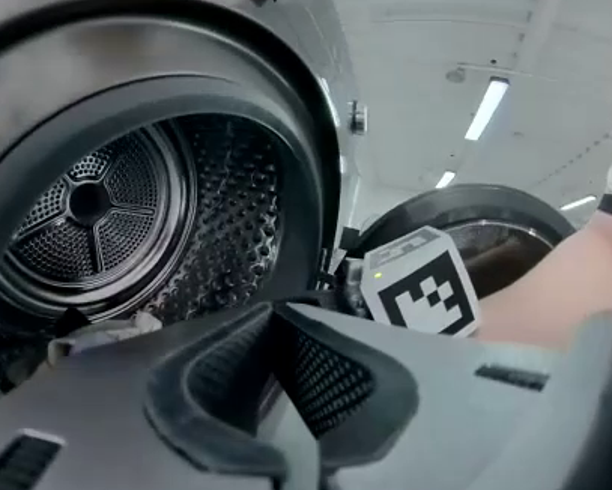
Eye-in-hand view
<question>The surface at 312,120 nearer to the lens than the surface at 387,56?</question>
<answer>Yes.</answer>
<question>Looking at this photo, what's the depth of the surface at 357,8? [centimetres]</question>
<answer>136.1</answer>
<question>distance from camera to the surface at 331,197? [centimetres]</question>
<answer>34.6</answer>
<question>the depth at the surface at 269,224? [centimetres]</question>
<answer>52.1</answer>
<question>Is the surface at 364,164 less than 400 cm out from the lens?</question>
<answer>No.</answer>
